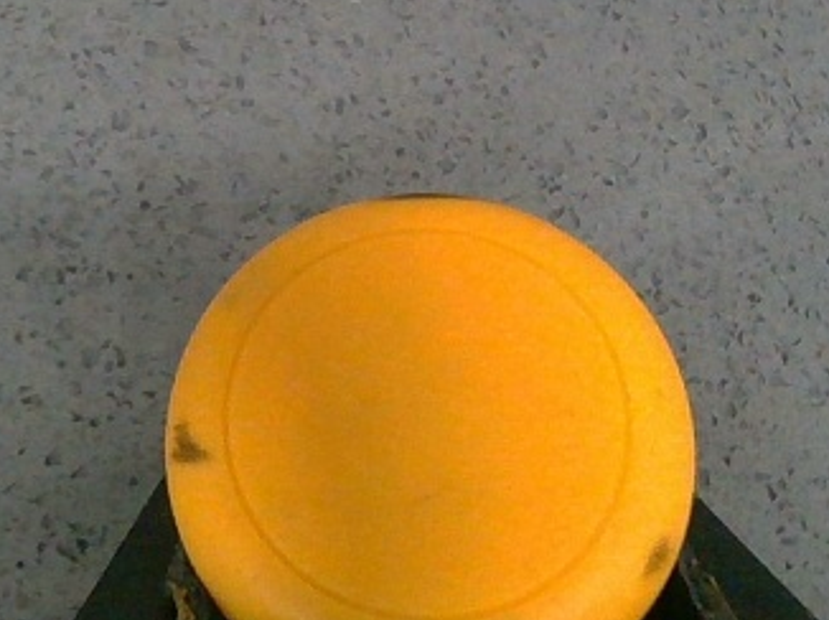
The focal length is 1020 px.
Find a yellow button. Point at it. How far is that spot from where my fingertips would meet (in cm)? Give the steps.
Where the fingertips would meet: pixel (388, 419), depth ≈ 10.2 cm
Yellow button: pixel (428, 448), depth ≈ 6.9 cm
Forward = object depth − fingertip depth = 6.9 − 10.2 = -3.3 cm
Right of the fingertips ≈ 0.0 cm
Down from the fingertips ≈ -0.5 cm
Total distance = √(forward² + right² + down²) = √((-3.3)² + 0.0² + (-0.5)²) = 3.3 cm
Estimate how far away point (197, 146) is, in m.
0.181
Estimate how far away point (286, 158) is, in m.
0.183
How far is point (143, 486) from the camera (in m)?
0.155
